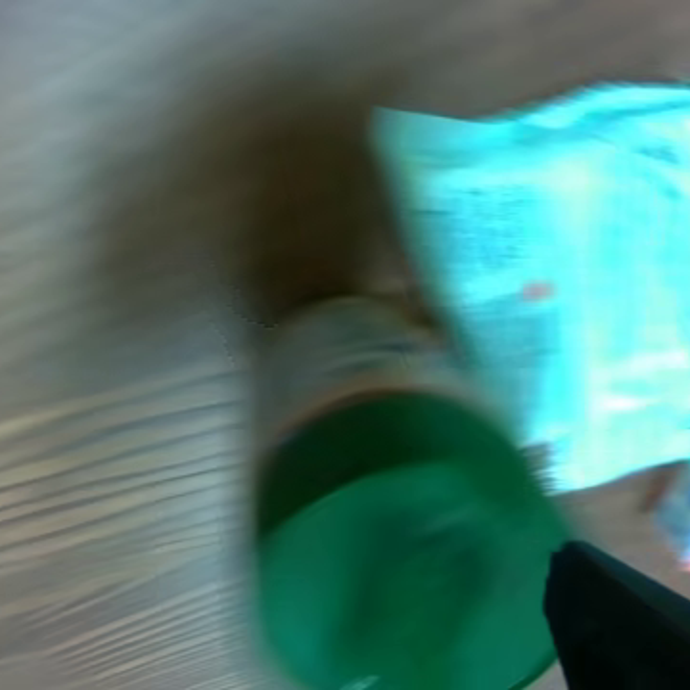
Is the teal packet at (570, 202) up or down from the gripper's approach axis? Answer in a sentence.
For pointing at the teal packet at (570, 202), the required vertical shift in the gripper frame is up.
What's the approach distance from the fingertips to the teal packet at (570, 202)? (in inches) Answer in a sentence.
For the fingertips to be even with the teal packet at (570, 202), the arm must advance 3.2 inches.
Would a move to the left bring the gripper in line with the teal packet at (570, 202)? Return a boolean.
false
